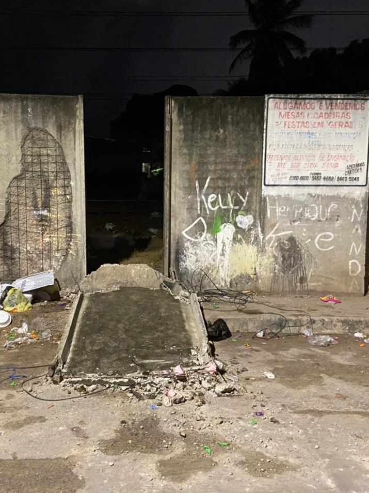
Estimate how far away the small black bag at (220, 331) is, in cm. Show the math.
Endpoints: (207, 337), (229, 328)
True size ≈ 28.3 cm
Size in pixels = √((229 − 207)² + (337 − 328)²) = 24 px
Focal length ≈ 500 px
Depth = focal length × true size / size in pixels = 500 × 28.3 / 24 = 589.6 cm
